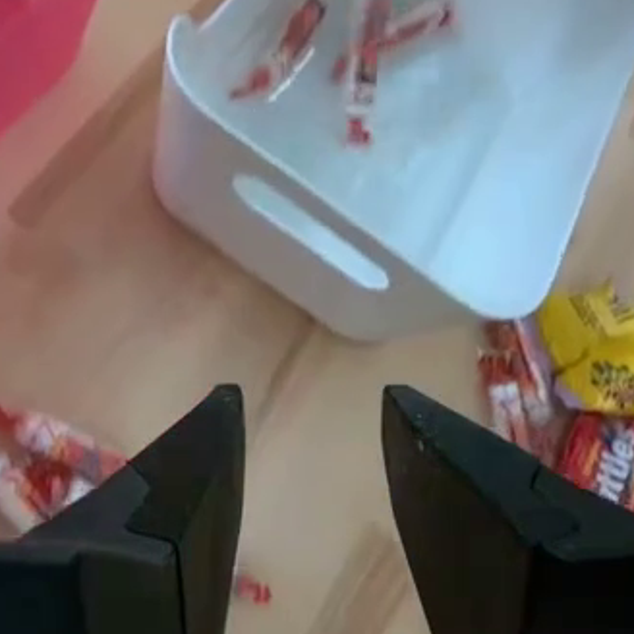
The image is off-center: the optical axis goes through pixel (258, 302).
1. Position of the shiny red candy packet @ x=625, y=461 w.r.t. the fingertips, camera axes x right, y down, z forward, in cm.
(15.3, 5.2, 16.6)
